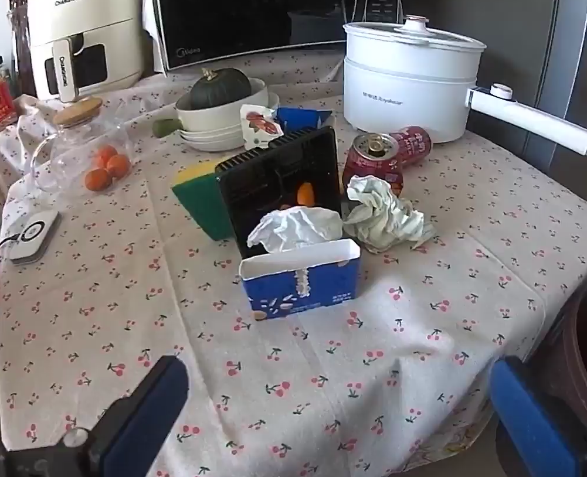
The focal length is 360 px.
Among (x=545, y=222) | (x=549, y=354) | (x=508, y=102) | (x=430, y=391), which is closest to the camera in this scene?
(x=430, y=391)

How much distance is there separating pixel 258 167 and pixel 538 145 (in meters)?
0.582

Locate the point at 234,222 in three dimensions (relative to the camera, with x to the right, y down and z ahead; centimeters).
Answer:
(-5.1, -1.4, 30.8)

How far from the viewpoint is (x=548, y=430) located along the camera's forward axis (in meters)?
0.059

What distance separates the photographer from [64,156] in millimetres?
459

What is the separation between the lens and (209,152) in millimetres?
544

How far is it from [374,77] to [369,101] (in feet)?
0.137

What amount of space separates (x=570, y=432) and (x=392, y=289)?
9.97 inches

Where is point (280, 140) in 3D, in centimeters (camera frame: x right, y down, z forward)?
(-1.3, -8.7, 31.1)

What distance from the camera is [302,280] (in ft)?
0.920

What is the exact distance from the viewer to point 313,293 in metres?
0.294

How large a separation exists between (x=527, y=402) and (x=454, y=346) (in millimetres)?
193

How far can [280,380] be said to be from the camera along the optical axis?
25.9cm

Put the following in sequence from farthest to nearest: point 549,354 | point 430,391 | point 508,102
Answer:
point 508,102, point 549,354, point 430,391

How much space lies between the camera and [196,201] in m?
0.342

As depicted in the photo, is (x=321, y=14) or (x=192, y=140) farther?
(x=321, y=14)

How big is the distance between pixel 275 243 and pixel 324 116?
0.186 m

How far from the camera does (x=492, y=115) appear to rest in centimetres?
46.9

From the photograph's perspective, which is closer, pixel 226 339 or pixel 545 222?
pixel 226 339

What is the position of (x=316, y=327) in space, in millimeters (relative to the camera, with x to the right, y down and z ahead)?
(18, 75, 296)

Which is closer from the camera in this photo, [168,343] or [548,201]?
[168,343]

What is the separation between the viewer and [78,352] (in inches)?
11.12

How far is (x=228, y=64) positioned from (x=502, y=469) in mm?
838
